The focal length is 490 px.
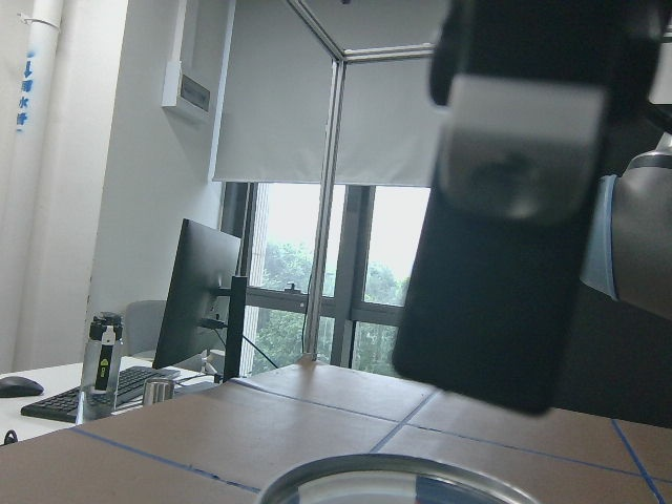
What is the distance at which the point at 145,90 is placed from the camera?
2.448 m

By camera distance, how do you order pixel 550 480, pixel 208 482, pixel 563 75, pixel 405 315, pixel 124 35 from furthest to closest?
pixel 124 35 → pixel 550 480 → pixel 208 482 → pixel 405 315 → pixel 563 75

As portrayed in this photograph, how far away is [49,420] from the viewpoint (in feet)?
3.355

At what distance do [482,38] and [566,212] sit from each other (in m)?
0.034

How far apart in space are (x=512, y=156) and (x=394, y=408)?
39.01 inches

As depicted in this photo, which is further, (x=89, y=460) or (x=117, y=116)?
(x=117, y=116)

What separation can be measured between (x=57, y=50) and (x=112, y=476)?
2.463m

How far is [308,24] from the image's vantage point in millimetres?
1291

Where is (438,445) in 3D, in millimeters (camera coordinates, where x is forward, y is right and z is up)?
(814, 170, -319)

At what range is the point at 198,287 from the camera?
1156 mm

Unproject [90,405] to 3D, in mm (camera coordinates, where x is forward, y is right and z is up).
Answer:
(963, -485, -299)

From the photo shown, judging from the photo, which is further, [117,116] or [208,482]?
[117,116]

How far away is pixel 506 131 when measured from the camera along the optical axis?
84 mm

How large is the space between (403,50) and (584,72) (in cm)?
143.3

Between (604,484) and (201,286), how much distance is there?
35.12 inches

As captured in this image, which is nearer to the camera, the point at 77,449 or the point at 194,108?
the point at 77,449

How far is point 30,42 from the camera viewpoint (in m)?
2.278

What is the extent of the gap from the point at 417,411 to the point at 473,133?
1015mm

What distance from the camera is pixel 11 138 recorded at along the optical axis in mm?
2268

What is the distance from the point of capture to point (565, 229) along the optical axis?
9.1cm

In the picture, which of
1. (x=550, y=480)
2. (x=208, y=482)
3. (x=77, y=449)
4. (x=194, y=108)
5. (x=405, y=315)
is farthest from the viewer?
(x=194, y=108)

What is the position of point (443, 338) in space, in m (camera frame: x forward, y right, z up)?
(0.105, 0.023, -0.018)

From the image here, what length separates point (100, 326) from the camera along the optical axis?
3.184ft
